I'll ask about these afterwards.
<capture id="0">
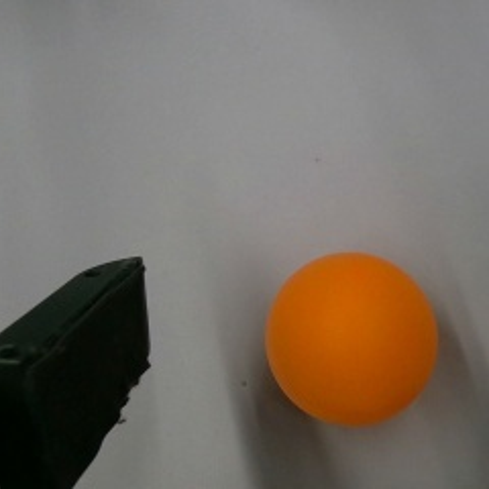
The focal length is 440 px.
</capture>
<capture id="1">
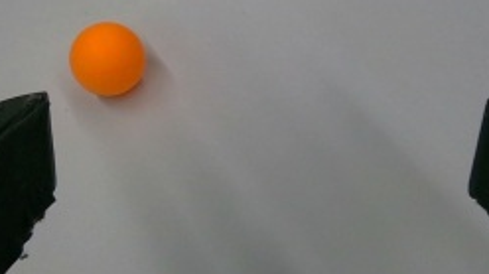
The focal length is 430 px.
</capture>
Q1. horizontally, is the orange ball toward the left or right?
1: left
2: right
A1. 1

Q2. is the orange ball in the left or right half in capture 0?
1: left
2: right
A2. 2

